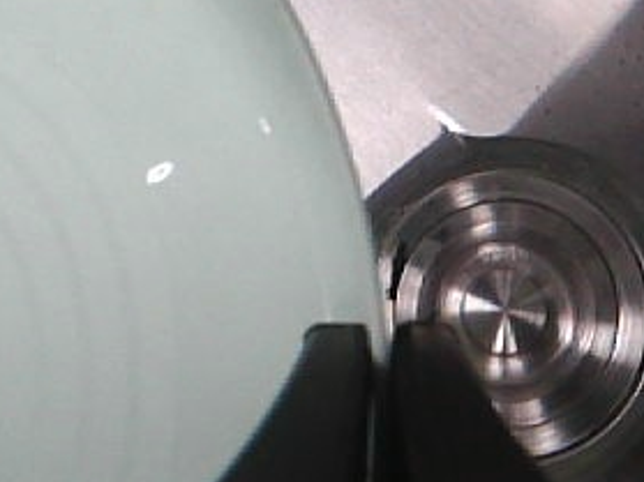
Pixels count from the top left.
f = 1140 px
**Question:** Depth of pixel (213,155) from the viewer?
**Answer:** 15.1 centimetres

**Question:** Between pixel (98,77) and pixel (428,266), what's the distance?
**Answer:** 28.6 centimetres

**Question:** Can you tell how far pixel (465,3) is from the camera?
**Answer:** 45.2 centimetres

